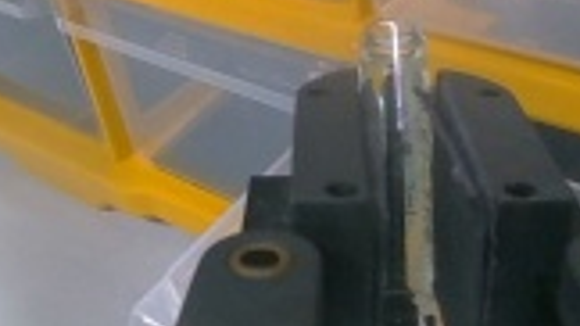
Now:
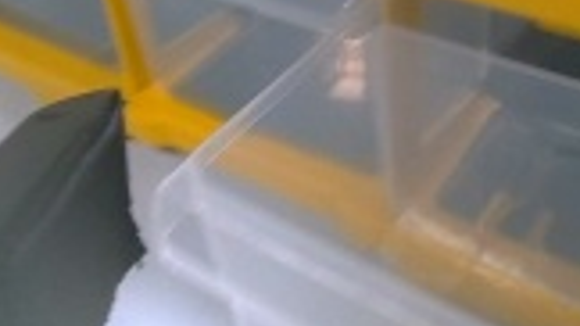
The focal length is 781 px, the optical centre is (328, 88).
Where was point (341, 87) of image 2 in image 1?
hidden
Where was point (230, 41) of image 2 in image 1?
[212, 114]
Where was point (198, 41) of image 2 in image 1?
[179, 112]
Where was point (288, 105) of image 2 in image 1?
hidden
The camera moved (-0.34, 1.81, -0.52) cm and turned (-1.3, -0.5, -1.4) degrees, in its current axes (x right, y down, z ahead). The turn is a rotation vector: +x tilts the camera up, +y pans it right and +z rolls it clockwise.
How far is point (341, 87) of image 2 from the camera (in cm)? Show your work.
In image 1: hidden, so can't triangulate
Depth by eye ≈ 19.0 cm
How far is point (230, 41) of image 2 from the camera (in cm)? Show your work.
In image 1: (212, 114)
Lens distortion: small
Corrected for the turn = (212, 114) rotated by (1.3, 0.5, 1.4) degrees = (219, 93)
Disparity in y = 93 − 41 = 52 px
Pixels from centre = 93 − 88 = 5 px
Depth = (focal length × move down − pixels from centre × move ahead) ÷ disparity = (781 × 1.81 − 5 × (-0.52)) ÷ 52 = (1413.61 − (-2.6)) ÷ 52 = 1416.21 ÷ 52 = 27.2 cm
